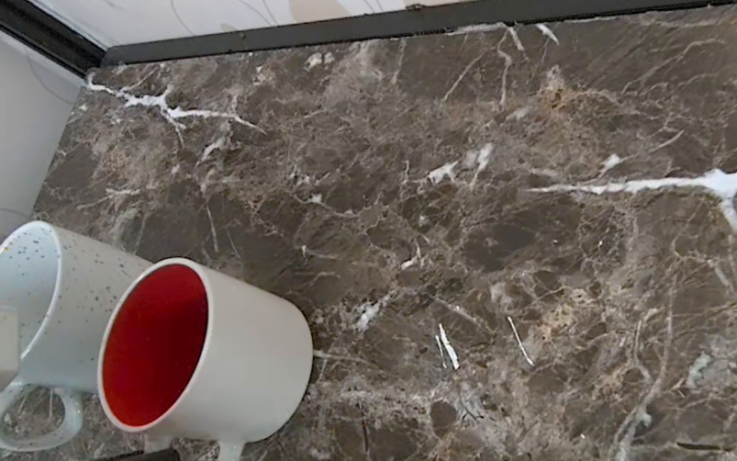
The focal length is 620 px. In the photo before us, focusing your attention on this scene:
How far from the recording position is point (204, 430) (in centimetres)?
34.1

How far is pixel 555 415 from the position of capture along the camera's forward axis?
0.282 m

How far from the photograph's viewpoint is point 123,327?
0.372 m

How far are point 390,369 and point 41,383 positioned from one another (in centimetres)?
21.5

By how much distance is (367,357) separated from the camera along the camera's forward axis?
0.360m

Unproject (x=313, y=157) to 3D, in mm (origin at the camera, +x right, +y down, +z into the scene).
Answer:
(-34, -46, 444)

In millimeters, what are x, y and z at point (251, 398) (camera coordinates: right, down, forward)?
(-59, 85, 344)

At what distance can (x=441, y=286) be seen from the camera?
34.5cm

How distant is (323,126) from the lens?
1.470 feet

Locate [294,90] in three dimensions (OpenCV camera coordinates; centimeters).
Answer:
(-5.0, -9.6, 48.0)

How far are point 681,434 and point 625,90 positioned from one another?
0.170 m

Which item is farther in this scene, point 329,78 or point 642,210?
point 329,78

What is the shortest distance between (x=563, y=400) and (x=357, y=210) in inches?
7.03

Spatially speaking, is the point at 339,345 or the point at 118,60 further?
the point at 118,60

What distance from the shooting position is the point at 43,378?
40.3 cm

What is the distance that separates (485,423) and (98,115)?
48.9cm

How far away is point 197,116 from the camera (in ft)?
1.772

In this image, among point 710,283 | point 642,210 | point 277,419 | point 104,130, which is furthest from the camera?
point 104,130

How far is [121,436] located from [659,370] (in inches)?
14.52

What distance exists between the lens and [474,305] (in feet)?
1.078

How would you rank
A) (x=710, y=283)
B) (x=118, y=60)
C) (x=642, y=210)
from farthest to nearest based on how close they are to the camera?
(x=118, y=60) → (x=642, y=210) → (x=710, y=283)

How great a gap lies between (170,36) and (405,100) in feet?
1.072

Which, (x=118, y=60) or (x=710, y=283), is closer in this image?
(x=710, y=283)
